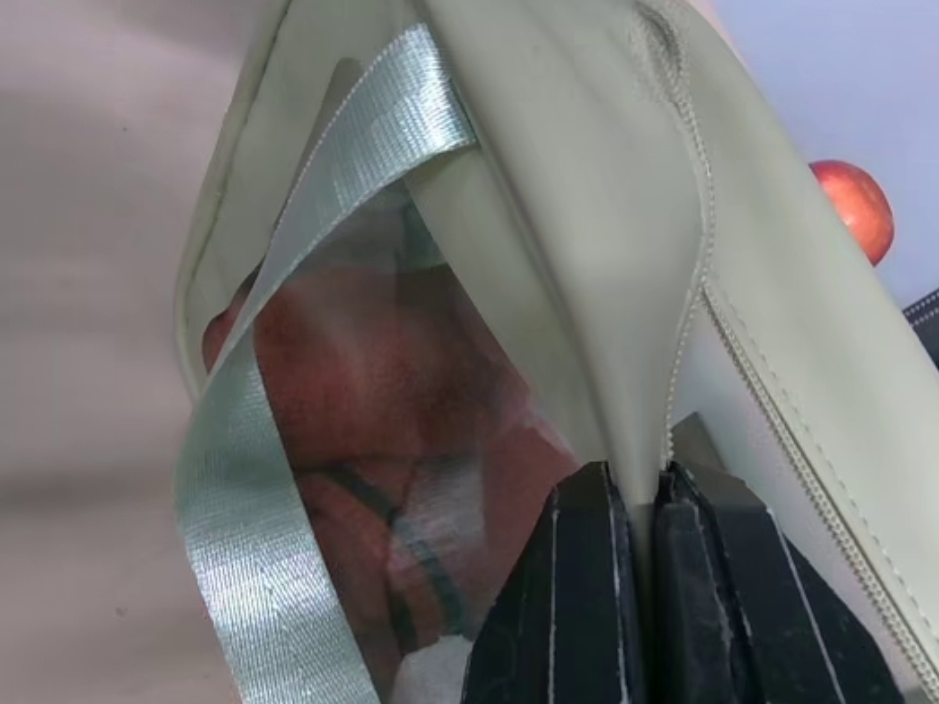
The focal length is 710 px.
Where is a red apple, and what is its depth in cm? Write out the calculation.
Pixel: (851, 184)
Endpoints: (833, 160), (889, 246)
Apparent size = √((889 - 833)² + (246 - 160)²) = 103 px
True size ≈ 6.7 cm
Depth = focal length × true size / apparent size = 710 × 6.7 / 103 = 46.2 cm
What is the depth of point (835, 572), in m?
0.105
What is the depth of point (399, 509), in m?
0.167
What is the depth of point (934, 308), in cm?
77.7
